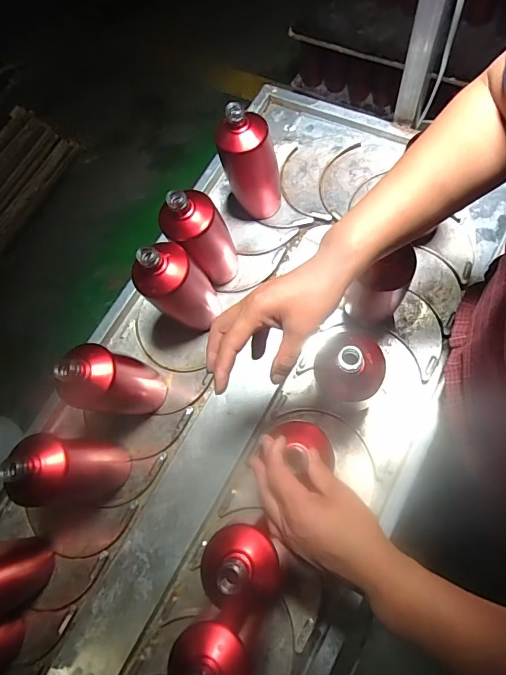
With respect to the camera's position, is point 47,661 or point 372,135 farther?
point 372,135

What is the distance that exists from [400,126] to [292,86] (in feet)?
3.582

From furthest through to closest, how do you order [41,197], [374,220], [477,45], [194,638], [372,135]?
1. [41,197]
2. [477,45]
3. [372,135]
4. [194,638]
5. [374,220]

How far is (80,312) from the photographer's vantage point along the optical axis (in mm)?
1481

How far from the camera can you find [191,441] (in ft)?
2.028

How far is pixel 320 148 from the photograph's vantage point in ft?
2.435

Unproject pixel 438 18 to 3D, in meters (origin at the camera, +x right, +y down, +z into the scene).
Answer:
(0.256, -0.440, 0.529)

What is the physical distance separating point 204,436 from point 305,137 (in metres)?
0.574

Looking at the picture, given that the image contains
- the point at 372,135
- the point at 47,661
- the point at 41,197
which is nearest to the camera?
the point at 47,661

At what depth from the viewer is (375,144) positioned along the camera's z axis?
2.368 feet

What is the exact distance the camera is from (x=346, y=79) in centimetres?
147.0

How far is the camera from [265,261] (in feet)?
2.269

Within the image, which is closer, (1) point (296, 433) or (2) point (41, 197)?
(1) point (296, 433)

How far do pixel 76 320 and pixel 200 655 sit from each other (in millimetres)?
1285

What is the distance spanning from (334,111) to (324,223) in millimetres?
246

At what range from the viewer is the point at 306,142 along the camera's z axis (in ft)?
2.473

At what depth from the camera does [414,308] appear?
62.3 cm

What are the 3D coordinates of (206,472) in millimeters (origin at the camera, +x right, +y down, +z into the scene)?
(-66, 195, 608)

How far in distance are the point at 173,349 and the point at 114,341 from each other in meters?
0.102

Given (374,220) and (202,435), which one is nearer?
(374,220)

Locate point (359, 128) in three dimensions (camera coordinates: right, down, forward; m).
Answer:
(0.201, -0.394, 0.740)

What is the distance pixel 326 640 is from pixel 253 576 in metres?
0.209

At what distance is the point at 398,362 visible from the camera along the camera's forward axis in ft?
2.543
